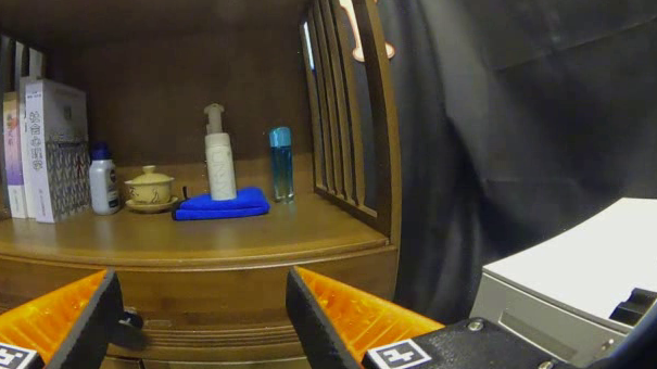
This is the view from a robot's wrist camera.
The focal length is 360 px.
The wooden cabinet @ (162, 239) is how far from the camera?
Relative to the camera, the wooden cabinet @ (162, 239) sits at a depth of 38.7 centimetres.
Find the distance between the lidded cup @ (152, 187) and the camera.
In this image, the depth of the lidded cup @ (152, 187) is roughly 51.0 centimetres.
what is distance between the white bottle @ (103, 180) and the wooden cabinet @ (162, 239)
The white bottle @ (103, 180) and the wooden cabinet @ (162, 239) are 20.2 centimetres apart.
